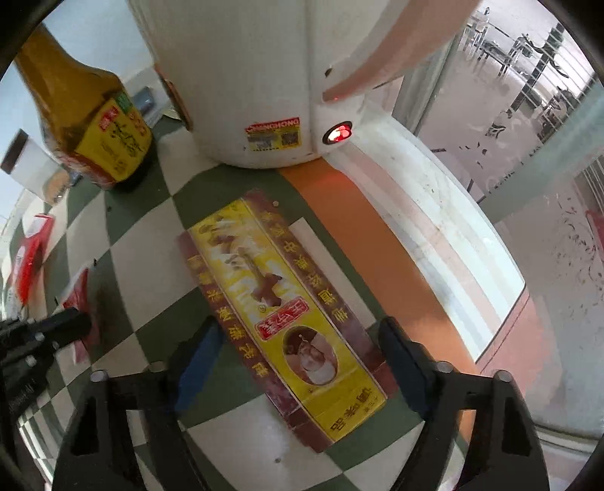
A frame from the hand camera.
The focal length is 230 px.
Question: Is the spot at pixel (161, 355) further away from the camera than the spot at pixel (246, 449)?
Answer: Yes

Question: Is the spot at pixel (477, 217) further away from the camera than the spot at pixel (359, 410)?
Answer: Yes

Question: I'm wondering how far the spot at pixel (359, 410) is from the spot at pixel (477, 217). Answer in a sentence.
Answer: The spot at pixel (477, 217) and the spot at pixel (359, 410) sit about 17.5 centimeters from each other.

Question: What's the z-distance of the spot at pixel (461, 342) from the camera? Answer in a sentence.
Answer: The range from the camera to the spot at pixel (461, 342) is 12.7 centimeters.

